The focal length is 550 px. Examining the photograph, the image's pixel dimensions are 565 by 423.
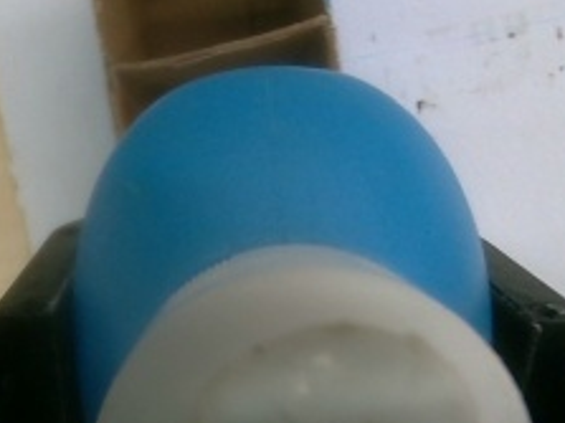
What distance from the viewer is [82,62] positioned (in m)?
0.395

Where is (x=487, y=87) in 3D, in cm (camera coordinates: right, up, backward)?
(14.1, 8.6, -41.0)

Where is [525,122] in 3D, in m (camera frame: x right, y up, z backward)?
(0.168, 0.061, -0.414)

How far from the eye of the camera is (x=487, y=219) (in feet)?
1.378

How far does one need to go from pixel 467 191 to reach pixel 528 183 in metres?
0.042

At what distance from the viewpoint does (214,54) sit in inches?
9.37

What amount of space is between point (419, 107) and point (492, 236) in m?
0.108

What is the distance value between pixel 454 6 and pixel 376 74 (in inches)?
2.70

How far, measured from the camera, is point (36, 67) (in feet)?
1.294

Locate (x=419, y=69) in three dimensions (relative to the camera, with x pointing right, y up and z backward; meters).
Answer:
(0.094, 0.099, -0.406)

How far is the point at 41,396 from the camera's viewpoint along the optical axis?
72 millimetres

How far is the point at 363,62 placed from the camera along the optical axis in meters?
0.404

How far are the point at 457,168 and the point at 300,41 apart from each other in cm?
21.0

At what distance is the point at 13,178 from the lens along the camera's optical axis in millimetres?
403

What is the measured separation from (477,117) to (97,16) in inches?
11.07

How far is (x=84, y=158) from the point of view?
401mm

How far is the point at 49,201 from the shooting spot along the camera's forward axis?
1.327 ft
